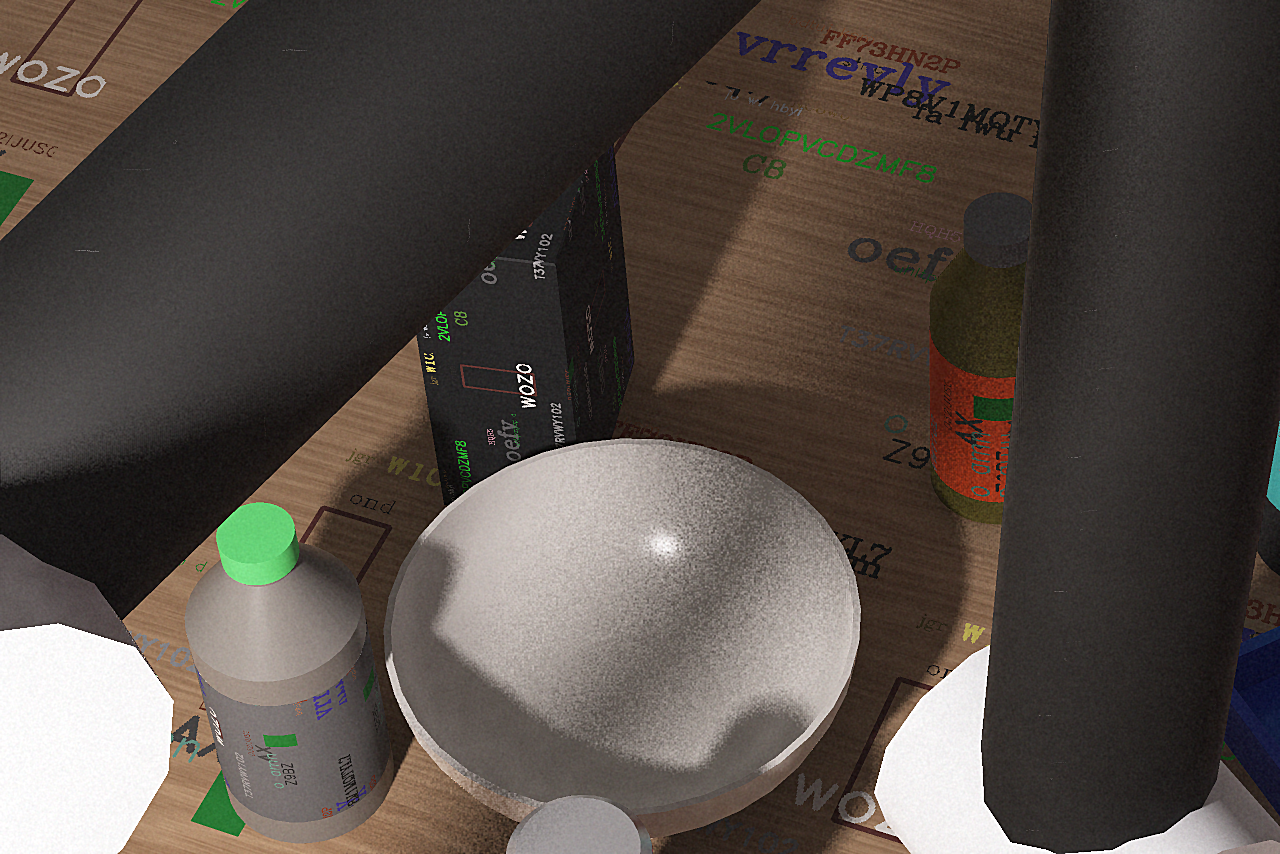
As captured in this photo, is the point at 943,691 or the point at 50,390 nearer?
the point at 50,390

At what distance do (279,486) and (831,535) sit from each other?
26.7 centimetres

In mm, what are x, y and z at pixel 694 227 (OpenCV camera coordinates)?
(25, -93, 1661)

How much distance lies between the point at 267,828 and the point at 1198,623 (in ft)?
1.527

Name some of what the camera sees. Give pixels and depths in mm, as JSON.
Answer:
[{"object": "bowl", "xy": [624, 632], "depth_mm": 1501}]

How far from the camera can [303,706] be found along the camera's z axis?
1379mm

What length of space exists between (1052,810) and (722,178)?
0.547m

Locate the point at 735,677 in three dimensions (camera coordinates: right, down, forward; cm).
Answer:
(4.0, 10.4, 148.0)

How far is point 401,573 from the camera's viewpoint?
145.2 cm

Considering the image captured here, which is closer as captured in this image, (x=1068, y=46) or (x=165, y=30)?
(x=1068, y=46)

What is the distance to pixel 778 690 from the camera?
1466 millimetres

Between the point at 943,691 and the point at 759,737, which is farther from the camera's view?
the point at 759,737

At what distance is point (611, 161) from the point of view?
4.934ft

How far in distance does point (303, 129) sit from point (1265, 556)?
2.670 feet

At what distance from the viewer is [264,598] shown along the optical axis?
1356 millimetres

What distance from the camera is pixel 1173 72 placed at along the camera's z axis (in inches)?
37.66

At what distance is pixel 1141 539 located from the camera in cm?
109.4

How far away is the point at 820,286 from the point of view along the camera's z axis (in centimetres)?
163.1
